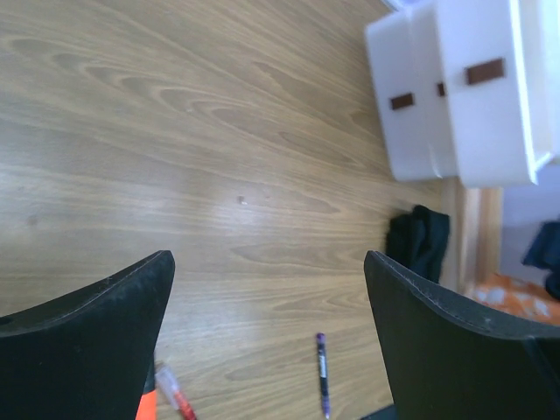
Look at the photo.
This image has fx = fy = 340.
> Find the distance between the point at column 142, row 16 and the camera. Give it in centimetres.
roughly 31.5cm
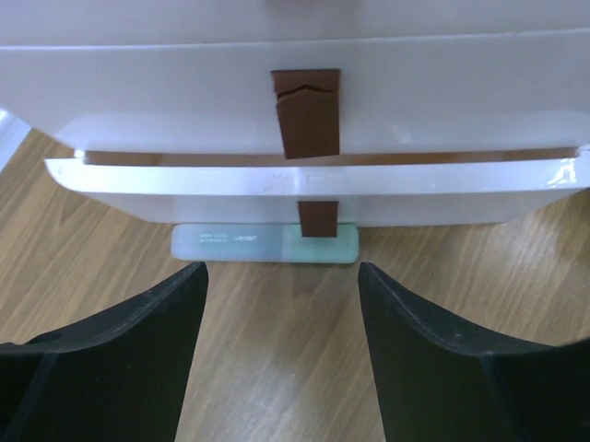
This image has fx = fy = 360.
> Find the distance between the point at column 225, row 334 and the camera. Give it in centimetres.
roughly 22.9cm
